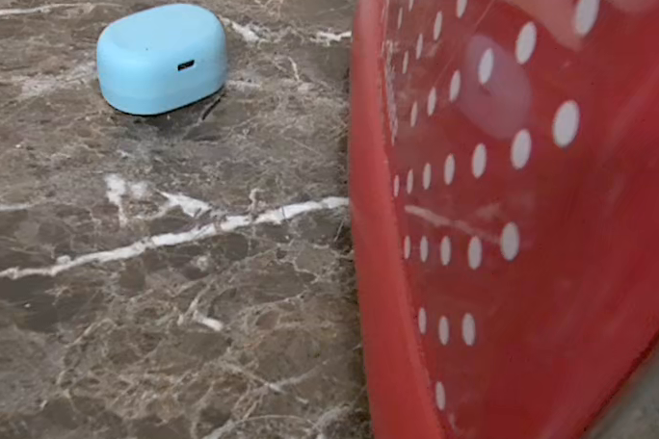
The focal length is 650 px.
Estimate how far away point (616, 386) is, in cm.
10.9
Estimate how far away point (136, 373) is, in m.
0.204
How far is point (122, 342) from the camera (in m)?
0.211
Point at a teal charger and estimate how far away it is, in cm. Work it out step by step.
Location: (162, 65)
Endpoints: (98, 74), (224, 45)
Apparent span = √((224 − 98)² + (74 − 45)²) = 129 px
Real span ≈ 5.5 cm
Depth = focal length × real span ÷ apparent span = 650 × 5.5 ÷ 129 = 27.7 cm
